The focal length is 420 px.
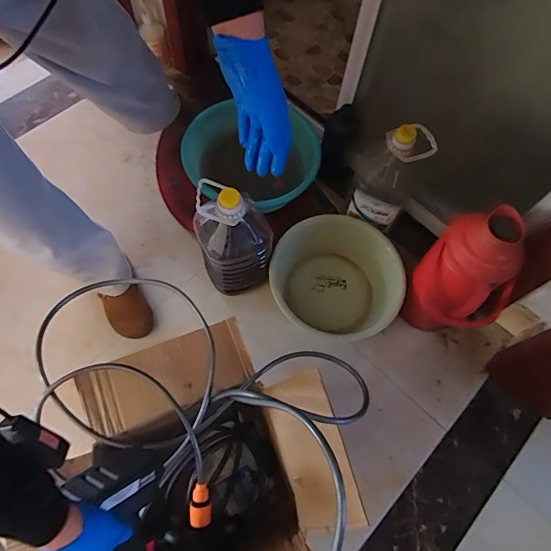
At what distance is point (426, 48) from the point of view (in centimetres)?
84.6

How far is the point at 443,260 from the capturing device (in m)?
0.819

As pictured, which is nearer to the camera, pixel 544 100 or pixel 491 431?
pixel 544 100

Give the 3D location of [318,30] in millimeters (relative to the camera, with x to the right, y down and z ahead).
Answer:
(154, -872, 1484)

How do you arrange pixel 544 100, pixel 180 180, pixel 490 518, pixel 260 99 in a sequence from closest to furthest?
pixel 260 99
pixel 544 100
pixel 490 518
pixel 180 180

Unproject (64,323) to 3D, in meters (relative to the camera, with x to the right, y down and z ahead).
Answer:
(-0.509, 0.116, 1.007)

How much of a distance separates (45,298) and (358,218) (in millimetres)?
786

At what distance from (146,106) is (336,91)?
2.182 feet

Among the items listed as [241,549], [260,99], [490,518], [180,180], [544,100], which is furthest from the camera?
[180,180]

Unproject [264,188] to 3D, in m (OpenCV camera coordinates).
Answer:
(-0.029, -0.227, 1.097)

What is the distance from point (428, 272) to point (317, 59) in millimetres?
935

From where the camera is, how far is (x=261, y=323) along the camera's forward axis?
101.8 cm

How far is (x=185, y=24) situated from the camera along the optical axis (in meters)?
1.208

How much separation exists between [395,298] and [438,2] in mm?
586

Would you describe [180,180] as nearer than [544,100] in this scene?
No

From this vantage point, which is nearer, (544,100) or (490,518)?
(544,100)

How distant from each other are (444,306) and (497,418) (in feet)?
1.063

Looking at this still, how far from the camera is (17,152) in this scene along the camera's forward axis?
0.600 meters

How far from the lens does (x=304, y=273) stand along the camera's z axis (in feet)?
3.524

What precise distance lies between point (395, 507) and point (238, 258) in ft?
2.013

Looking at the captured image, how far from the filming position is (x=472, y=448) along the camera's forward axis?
93.3cm

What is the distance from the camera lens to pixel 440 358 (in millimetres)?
1005

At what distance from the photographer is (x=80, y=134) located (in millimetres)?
1226
